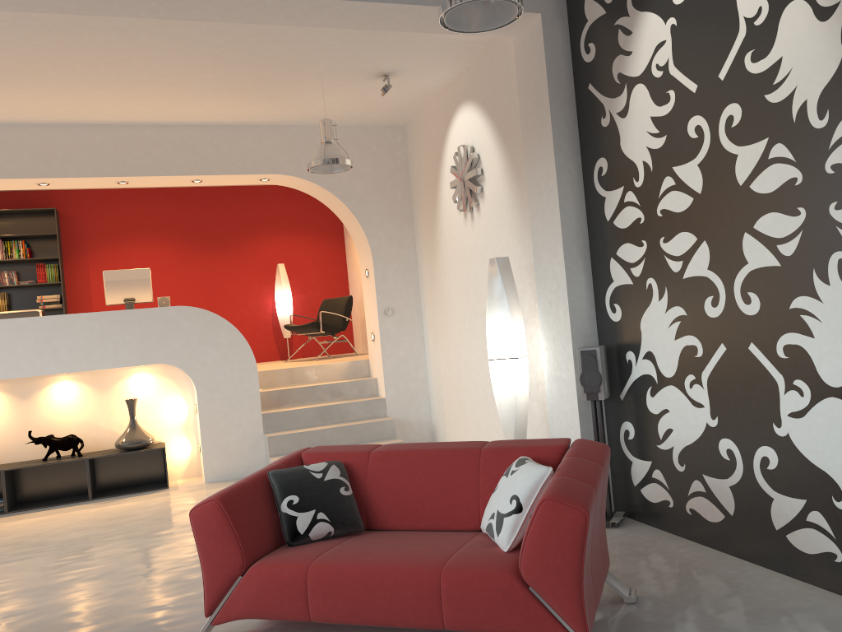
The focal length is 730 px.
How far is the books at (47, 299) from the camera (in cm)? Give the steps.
Endpoints: (36, 299), (61, 298)
True size ≈ 30.6 cm
Apparent size = √((61 - 36)² + (299 - 298)²) = 25 px
Depth = focal length · true size / apparent size = 730 · 30.6 / 25 = 893.5 cm
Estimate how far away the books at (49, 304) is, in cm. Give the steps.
Endpoints: (37, 305), (61, 304)
True size ≈ 30.8 cm
Apparent size = √((61 - 37)² + (305 - 304)²) = 24 px
Depth = focal length · true size / apparent size = 730 · 30.8 / 24 = 936.8 cm
